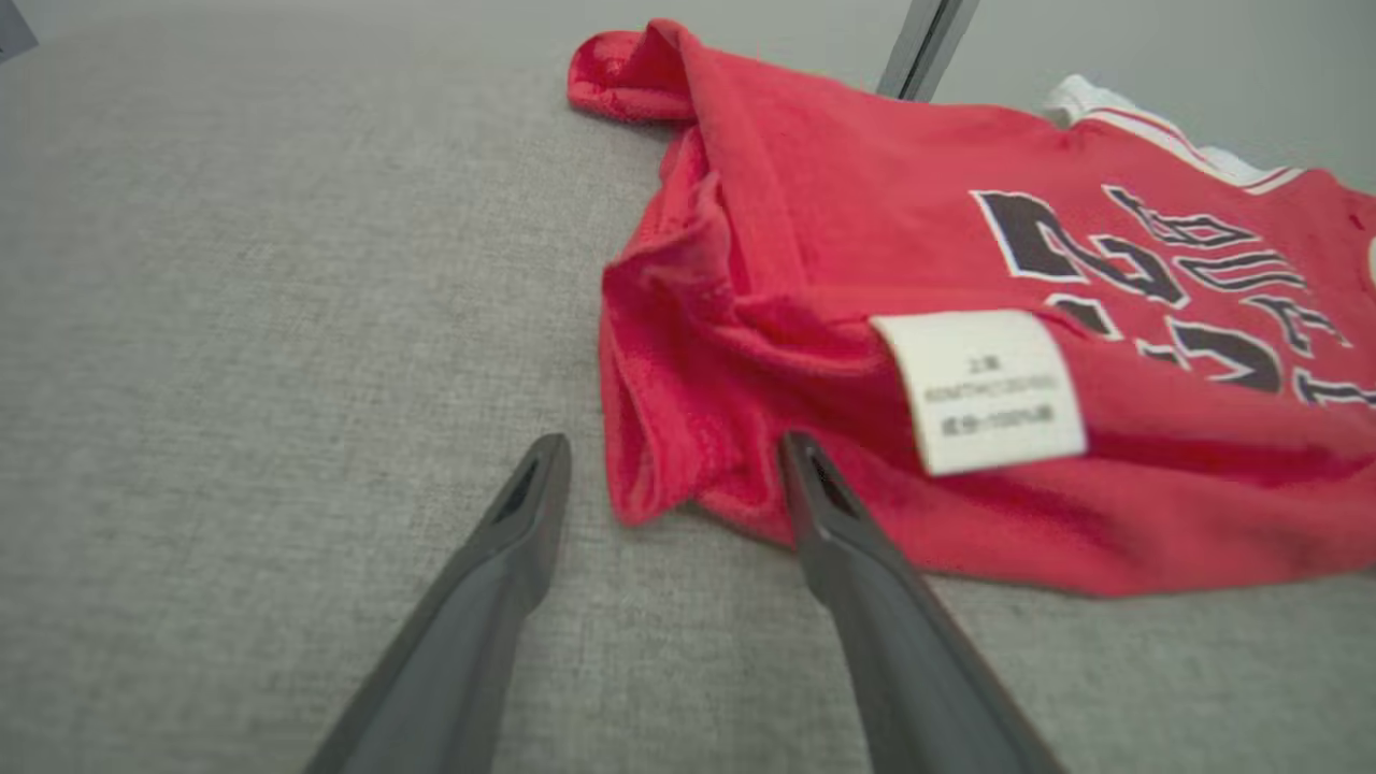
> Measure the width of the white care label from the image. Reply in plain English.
That'd be about 2.6 cm.
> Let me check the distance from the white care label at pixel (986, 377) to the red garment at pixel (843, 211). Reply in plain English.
Roughly 9.1 cm.
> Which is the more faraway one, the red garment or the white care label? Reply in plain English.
I think the red garment.
